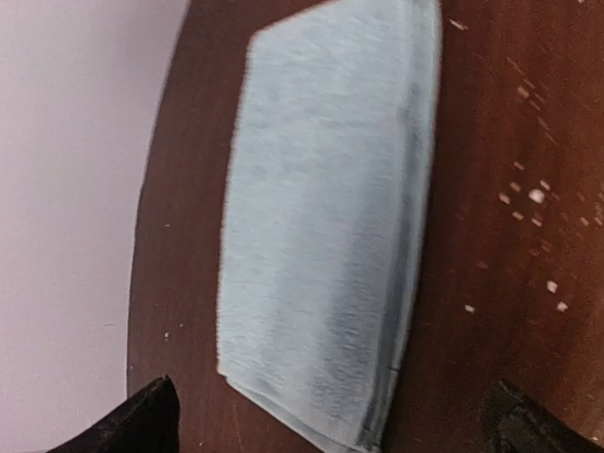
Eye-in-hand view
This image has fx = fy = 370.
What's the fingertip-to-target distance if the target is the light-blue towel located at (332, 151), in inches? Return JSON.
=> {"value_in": 6.1}
